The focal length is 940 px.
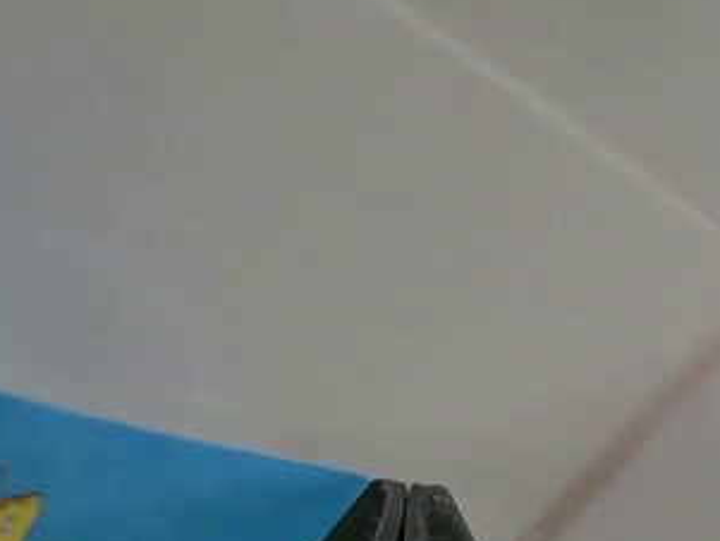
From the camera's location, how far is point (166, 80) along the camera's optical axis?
410mm

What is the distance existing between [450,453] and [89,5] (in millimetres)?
477

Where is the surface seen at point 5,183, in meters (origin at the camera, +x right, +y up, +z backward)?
(-0.145, 0.034, -0.405)

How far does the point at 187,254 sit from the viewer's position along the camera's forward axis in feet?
1.567

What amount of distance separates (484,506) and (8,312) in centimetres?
52.3

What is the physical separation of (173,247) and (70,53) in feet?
0.374

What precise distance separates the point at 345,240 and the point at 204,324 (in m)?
0.089

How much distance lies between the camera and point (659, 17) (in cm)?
54.3

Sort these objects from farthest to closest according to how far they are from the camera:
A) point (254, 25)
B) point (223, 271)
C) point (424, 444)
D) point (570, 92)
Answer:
1. point (424, 444)
2. point (570, 92)
3. point (223, 271)
4. point (254, 25)

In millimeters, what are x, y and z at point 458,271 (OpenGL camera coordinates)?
(63, -2, -595)

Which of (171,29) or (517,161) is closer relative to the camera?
(171,29)

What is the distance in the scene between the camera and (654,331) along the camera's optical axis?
30.55 inches

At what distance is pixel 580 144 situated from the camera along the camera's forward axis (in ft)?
1.894

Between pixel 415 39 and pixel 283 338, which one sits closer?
pixel 415 39

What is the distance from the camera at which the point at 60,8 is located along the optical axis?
371 mm

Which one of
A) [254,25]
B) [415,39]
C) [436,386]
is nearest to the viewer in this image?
[254,25]

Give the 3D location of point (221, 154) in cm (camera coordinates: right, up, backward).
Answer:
(-6.3, 5.2, -44.7)

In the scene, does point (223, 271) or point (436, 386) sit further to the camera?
point (436, 386)

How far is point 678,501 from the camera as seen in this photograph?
0.856 meters

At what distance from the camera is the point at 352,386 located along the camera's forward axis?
61.8 centimetres

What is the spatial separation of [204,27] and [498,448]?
0.487 m

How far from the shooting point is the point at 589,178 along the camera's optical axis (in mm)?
601

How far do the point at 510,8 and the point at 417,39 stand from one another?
56 millimetres
